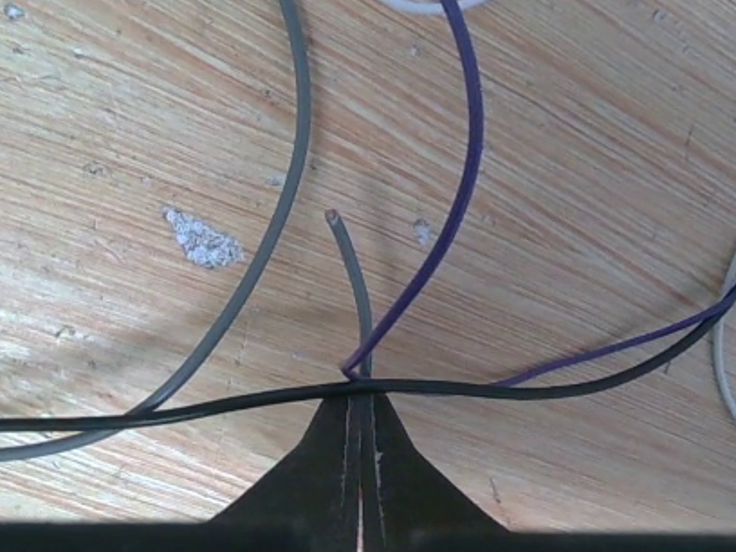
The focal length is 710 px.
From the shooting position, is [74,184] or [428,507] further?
[74,184]

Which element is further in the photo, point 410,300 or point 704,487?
point 704,487

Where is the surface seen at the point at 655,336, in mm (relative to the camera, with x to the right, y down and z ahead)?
(70, 15, 170)

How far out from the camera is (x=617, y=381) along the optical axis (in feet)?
0.57

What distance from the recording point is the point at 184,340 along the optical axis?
151 mm

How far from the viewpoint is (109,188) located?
0.14 meters

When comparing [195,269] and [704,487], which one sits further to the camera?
[704,487]

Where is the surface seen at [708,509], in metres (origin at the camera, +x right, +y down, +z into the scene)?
(0.093, 0.064, 0.188)

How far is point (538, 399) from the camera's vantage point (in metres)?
0.17

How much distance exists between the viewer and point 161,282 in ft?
0.48

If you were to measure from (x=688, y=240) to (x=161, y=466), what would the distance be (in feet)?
0.43

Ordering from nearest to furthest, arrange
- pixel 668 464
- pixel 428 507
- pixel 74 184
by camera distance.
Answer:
pixel 428 507 < pixel 74 184 < pixel 668 464

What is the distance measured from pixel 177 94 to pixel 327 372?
0.07 m

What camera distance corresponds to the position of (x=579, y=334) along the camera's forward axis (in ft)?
0.55

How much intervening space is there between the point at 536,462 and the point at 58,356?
11.4 centimetres

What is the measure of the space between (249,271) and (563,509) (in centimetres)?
10.2

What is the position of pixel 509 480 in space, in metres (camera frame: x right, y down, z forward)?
(0.036, 0.052, 0.175)

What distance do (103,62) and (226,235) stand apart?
0.129 feet

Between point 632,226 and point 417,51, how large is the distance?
0.06m

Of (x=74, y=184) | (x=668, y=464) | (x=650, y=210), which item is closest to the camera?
(x=74, y=184)

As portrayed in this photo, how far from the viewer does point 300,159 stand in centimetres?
14.5

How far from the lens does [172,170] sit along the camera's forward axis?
0.14 metres

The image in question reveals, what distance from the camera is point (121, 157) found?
5.52 inches
